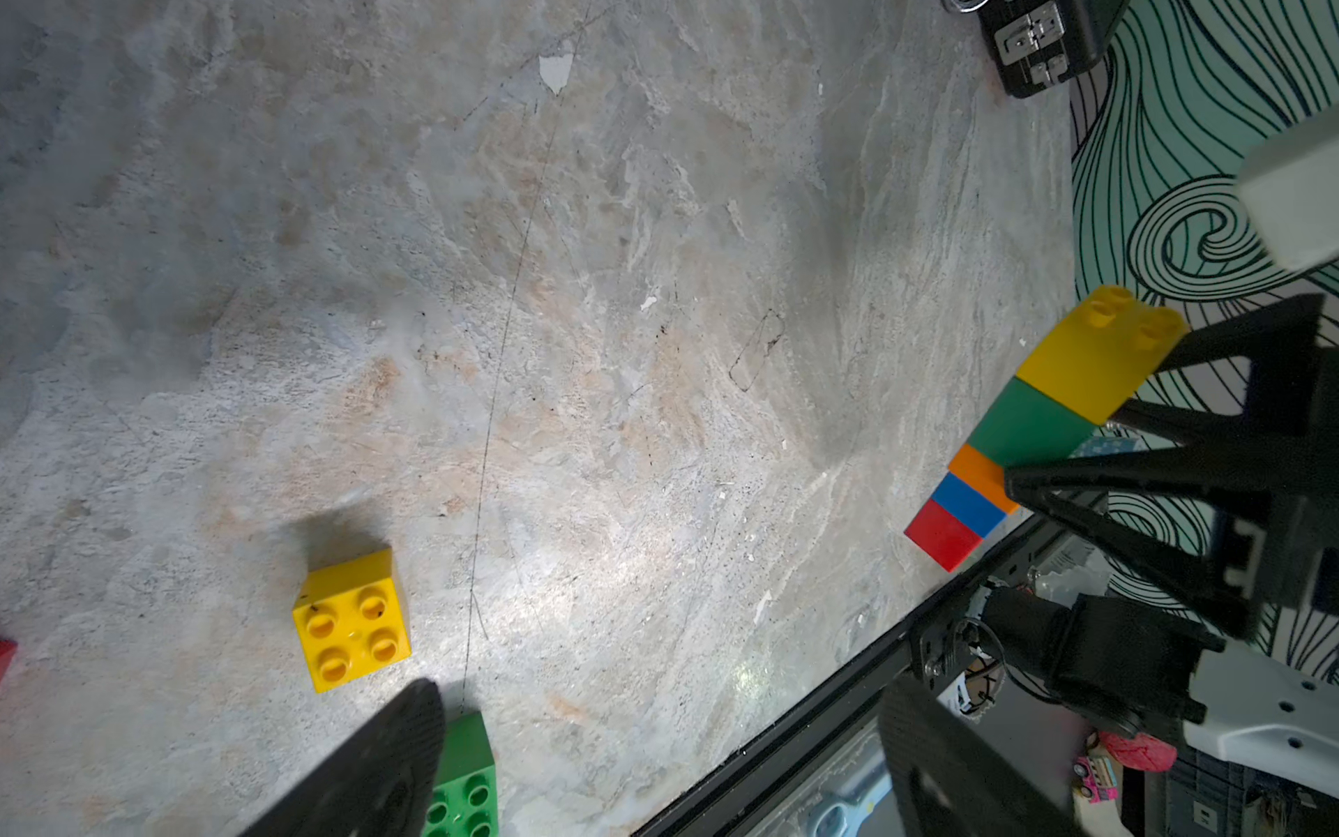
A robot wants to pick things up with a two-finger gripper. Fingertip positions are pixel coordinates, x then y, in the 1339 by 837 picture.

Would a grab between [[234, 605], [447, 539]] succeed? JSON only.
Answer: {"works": true}

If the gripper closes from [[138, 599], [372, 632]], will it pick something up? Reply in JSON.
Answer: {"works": false, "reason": "finger_hits_object"}

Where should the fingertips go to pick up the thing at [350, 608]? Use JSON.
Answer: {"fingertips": [[280, 633], [430, 580]]}

